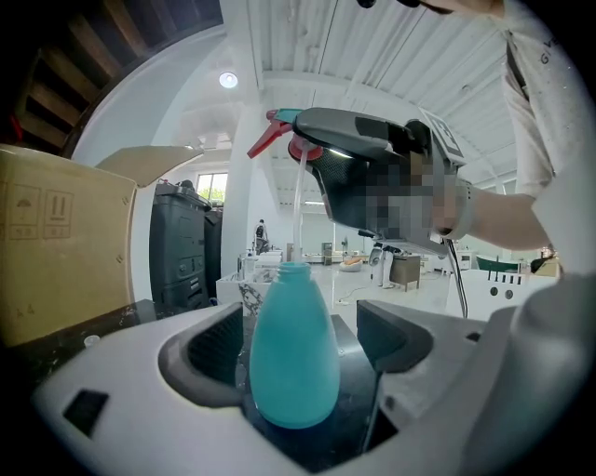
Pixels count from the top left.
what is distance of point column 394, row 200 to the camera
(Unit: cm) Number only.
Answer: 10.9
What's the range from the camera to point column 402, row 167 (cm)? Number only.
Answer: 10.0
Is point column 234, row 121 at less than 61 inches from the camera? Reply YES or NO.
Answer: NO.
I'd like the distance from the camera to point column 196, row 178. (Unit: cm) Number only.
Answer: 563.3
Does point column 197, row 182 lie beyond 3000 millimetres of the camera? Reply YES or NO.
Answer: YES.
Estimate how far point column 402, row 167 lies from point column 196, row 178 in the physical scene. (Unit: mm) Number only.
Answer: 8002
